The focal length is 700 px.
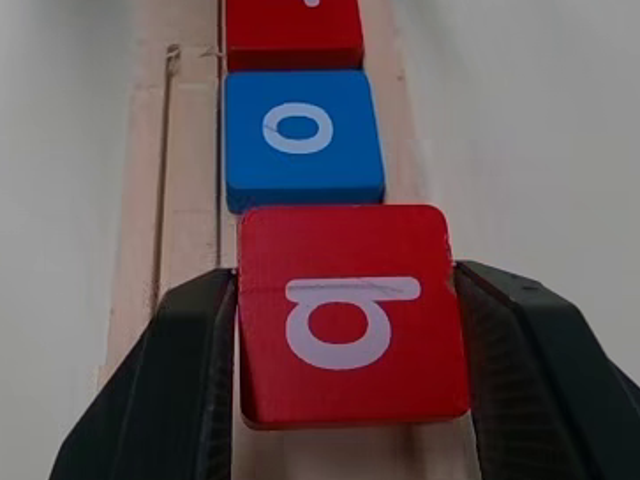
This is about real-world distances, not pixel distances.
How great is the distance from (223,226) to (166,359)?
62 mm

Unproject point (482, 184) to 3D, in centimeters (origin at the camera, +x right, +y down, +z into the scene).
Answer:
(3.4, -1.2, 15.1)

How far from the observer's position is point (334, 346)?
0.318ft

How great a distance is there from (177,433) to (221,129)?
3.63 inches

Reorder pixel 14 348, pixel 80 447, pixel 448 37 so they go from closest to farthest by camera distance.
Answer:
1. pixel 80 447
2. pixel 14 348
3. pixel 448 37

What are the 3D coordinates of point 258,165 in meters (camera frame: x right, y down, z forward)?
(-0.012, -0.014, 0.130)

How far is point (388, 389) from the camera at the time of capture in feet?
0.312

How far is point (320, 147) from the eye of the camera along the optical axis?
0.133 meters

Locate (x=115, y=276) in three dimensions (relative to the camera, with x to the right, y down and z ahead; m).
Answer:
(-0.039, 0.007, 0.132)

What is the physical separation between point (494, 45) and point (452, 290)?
9.3cm

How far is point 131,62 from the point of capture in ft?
0.528

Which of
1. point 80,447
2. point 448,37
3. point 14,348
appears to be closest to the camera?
point 80,447

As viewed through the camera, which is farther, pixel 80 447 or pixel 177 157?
pixel 177 157

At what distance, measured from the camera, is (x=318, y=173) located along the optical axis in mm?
130

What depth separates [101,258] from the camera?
0.442 ft

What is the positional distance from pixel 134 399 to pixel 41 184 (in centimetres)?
9.1

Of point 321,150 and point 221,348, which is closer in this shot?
point 221,348

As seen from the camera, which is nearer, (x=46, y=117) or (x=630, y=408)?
(x=630, y=408)

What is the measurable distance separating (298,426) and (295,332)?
0.49 inches

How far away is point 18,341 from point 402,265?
74 millimetres

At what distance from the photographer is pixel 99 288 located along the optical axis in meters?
0.132

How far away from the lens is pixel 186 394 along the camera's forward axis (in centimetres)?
6.9

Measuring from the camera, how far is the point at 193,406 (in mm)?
67
